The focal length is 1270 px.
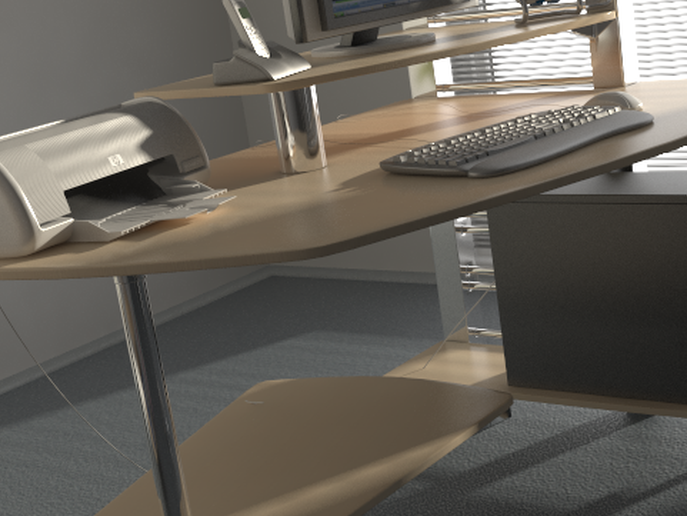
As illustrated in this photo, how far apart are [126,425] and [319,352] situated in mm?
611

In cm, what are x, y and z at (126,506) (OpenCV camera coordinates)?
(-34, 39, 203)

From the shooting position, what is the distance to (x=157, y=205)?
1.97 m

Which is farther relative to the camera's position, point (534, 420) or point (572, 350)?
point (534, 420)

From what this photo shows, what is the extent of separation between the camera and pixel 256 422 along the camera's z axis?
7.57 ft

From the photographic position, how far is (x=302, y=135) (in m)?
2.12

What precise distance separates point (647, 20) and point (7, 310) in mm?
2025

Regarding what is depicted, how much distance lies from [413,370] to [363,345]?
707 mm

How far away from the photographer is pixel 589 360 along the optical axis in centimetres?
255

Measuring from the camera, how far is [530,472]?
2.58 metres

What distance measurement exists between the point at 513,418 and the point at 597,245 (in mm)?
581

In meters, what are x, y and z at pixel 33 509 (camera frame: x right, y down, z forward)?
(-0.68, 0.55, 2.80)

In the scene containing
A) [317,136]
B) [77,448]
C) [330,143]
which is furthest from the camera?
[77,448]

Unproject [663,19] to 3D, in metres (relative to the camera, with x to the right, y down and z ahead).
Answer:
(0.92, -0.68, 3.60)

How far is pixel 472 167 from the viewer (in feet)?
6.14

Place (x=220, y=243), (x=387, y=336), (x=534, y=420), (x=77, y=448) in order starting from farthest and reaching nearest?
(x=387, y=336) > (x=77, y=448) > (x=534, y=420) > (x=220, y=243)

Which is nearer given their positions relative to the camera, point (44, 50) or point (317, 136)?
point (317, 136)

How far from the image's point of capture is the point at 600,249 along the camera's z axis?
8.09 ft

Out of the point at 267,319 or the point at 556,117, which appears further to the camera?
the point at 267,319

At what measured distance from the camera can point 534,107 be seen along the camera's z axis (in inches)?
97.6

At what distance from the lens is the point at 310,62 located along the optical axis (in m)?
2.36

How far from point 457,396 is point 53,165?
0.86 meters

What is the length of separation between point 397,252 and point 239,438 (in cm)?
201
